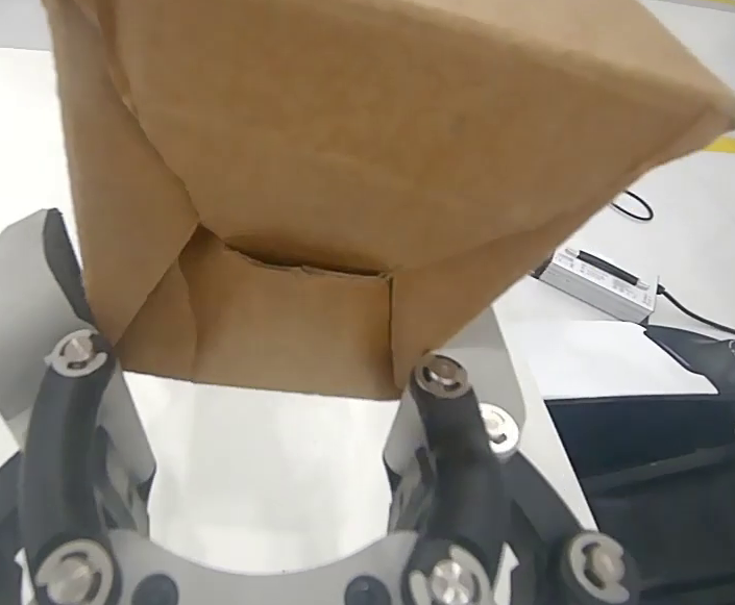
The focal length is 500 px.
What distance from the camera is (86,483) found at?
0.067m

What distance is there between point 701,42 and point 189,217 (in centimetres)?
321.9

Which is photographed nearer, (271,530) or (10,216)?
(271,530)

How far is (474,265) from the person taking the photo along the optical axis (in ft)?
0.280

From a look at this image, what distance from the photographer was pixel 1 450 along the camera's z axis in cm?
25.5

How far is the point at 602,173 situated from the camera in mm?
67

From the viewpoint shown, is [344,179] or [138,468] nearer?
[344,179]

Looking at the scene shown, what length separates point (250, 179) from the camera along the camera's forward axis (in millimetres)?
65

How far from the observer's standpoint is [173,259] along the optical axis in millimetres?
77

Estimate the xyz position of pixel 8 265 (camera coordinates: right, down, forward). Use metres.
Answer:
(-0.071, -0.007, 0.087)

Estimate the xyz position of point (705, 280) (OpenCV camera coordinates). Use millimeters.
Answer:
(868, -61, 1440)

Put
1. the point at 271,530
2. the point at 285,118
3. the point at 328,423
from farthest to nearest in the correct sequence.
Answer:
1. the point at 328,423
2. the point at 271,530
3. the point at 285,118

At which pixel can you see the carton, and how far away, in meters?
(360, 107), 0.057 meters

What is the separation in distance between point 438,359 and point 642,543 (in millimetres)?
694

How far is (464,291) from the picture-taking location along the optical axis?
0.295 ft

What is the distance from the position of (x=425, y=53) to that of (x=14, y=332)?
3.24 inches

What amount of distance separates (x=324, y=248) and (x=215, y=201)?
0.020m

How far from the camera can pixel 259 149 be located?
0.060 metres
